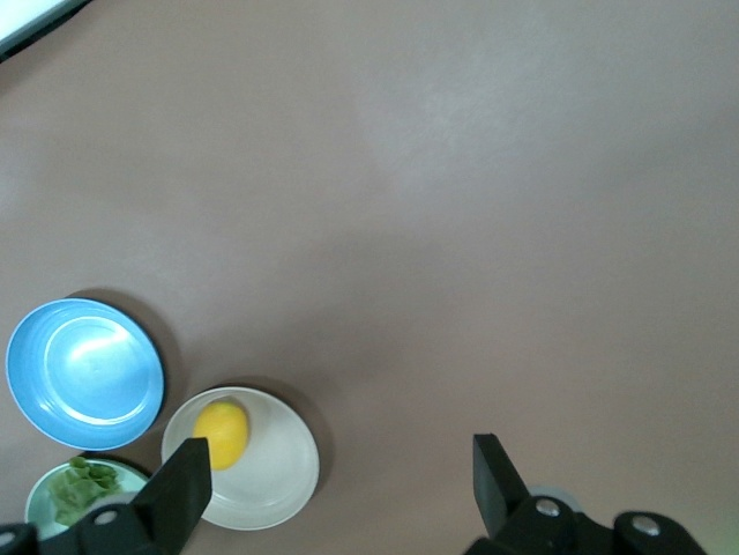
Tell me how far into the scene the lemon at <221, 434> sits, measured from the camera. It's roughly 50.8 centimetres from the lens.
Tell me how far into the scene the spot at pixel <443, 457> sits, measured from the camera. It's roughly 55.7 centimetres from the lens.
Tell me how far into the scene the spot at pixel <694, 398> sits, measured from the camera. It's roughly 52.2 centimetres from the lens.
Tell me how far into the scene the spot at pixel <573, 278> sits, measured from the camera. It's roughly 50.4 centimetres from the lens.
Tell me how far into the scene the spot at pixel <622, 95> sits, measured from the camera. It's roughly 46.3 centimetres from the lens.
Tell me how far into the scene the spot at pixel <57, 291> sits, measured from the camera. It's roughly 54.5 centimetres from the lens.
